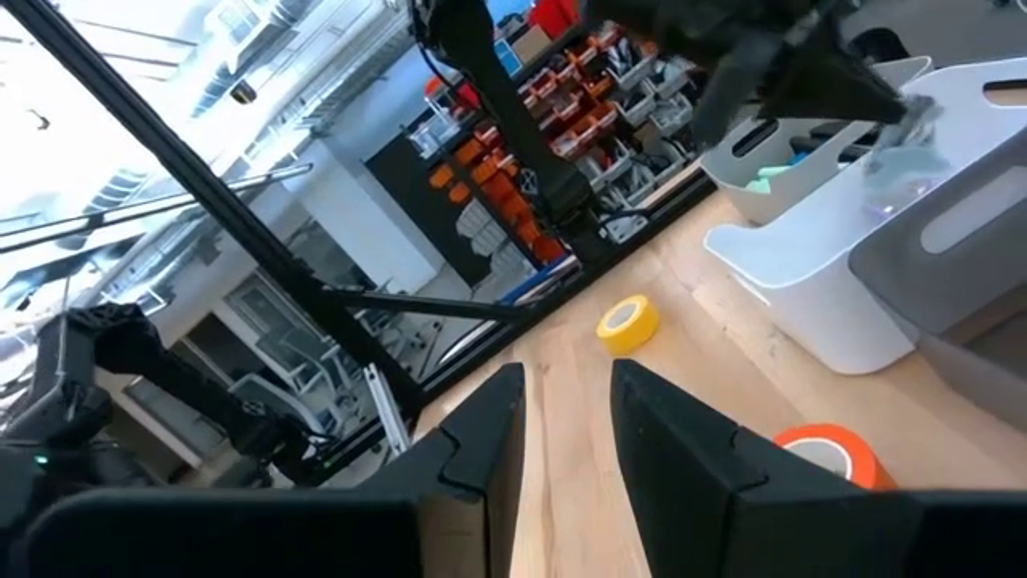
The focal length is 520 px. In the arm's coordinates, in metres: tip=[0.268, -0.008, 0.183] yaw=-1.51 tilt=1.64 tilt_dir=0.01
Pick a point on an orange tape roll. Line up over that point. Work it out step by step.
Orange tape roll: at (822, 442)
Spot straight below the gripper: below the image
Error right in the image ≈ 0.052 m
Error up in the image ≈ 0.127 m
Image right, in the arm's axes = (cos(yaw), sin(yaw)) = (cos(-1.51), sin(-1.51)) = (0.061, -0.998)
Image up, in the arm's axes = (-sin(yaw), cos(yaw)) = (0.998, 0.061)
Move = error right · image right + error up · image up = 0.052 · (0.061, -0.998) + 0.127 · (0.998, 0.061) = (0.130, -0.044) m
New position = tip + move = (0.268, -0.008) + (0.130, -0.044) = (0.398, -0.052) m
Length of the move = √(0.130² + (-0.044)²) = 0.137 m
Already lined up (within 0.02 m)? 0.137 ≥ 0.02, so no
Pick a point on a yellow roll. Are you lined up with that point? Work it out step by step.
Yellow roll: at (629, 323)
Spot straight below the gripper: below the image
Error right in the image ≈ 0.003 m
Error up in the image ≈ 0.373 m
Image right, in the arm's axes = (cos(yaw), sin(yaw)) = (cos(-1.51), sin(-1.51)) = (0.061, -0.998)
Image up, in the arm's axes = (-sin(yaw), cos(yaw)) = (0.998, 0.061)
Move = error right · image right + error up · image up = 0.003 · (0.061, -0.998) + 0.373 · (0.998, 0.061) = (0.372, 0.020) m
New position = tip + move = (0.268, -0.008) + (0.372, 0.020) = (0.640, 0.012) m
Length of the move = √(0.372² + 0.020²) = 0.373 m
Lined up (within 0.02 m)? 0.373 ≥ 0.02, so no
